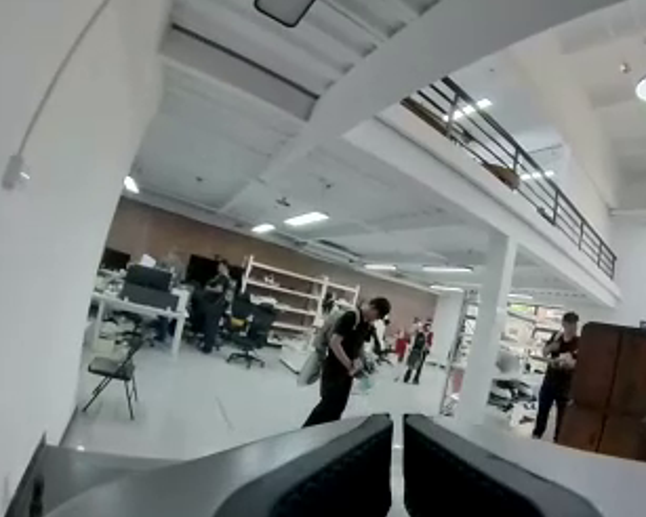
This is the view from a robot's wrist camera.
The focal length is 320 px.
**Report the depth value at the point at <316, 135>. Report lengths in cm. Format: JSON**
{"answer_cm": 230.7}

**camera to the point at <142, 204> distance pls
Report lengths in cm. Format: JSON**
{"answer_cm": 566.4}

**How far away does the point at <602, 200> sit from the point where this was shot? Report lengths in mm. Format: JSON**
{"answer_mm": 5430}

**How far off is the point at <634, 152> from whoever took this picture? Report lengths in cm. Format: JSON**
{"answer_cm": 464.0}

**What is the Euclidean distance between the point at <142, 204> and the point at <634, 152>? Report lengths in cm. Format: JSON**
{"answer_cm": 1005.2}

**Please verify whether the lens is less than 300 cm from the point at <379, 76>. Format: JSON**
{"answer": true}

